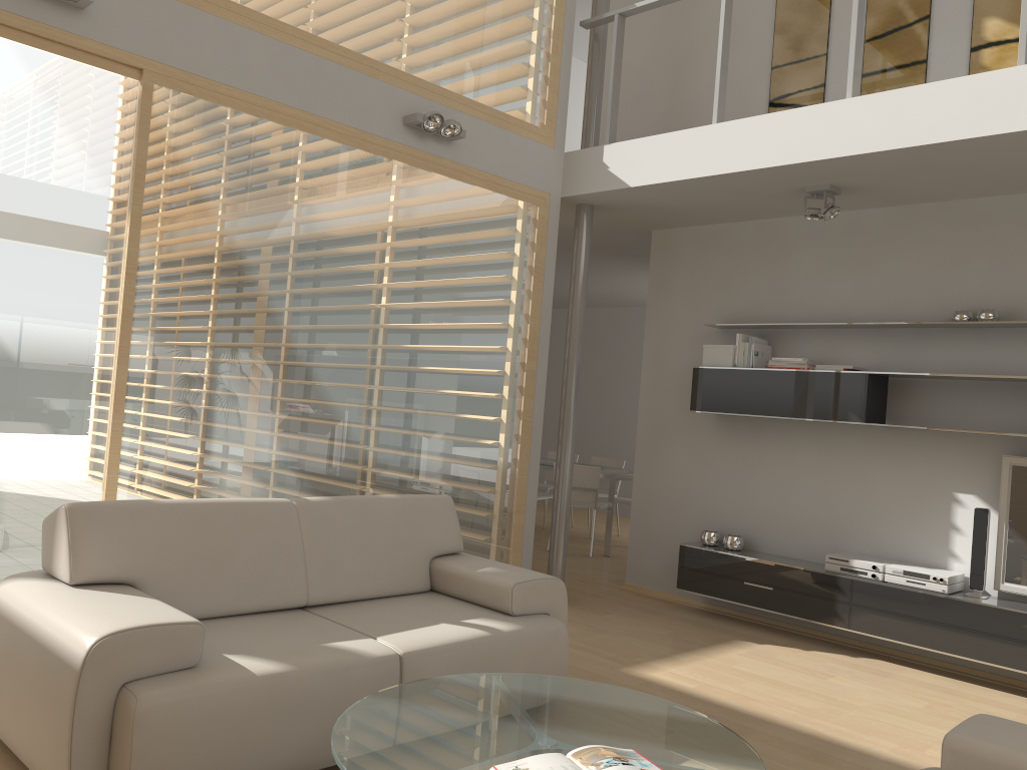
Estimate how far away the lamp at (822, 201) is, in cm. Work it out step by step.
Opposite edges: (804, 208), (840, 208)
Actual size ≈ 20.8 cm
Size in pixels = 840 - 804 = 36 px
Focal length ≈ 890 px
Depth = focal length × actual size / size in pixels = 890 × 20.8 / 36 = 514.2 cm
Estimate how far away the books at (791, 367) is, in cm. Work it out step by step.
Opposite edges: (767, 365), (815, 367)
Actual size ≈ 30.5 cm
Size in pixels = √((815 - 767)² + (367 - 365)²) = 48 px
Depth = focal length × actual size / size in pixels = 890 × 30.5 / 48 = 565.5 cm
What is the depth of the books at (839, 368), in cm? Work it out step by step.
Opposite edges: (814, 367), (859, 369)
Actual size ≈ 27.9 cm
Size in pixels = √((859 - 814)² + (369 - 367)²) = 45 px
Depth = focal length × actual size / size in pixels = 890 × 27.9 / 45 = 551.8 cm
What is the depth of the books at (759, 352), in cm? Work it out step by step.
Opposite edges: (760, 338), (760, 367)
Actual size ≈ 19.4 cm
Size in pixels = 367 - 338 = 29 px
Depth = focal length × actual size / size in pixels = 890 × 19.4 / 29 = 595.4 cm
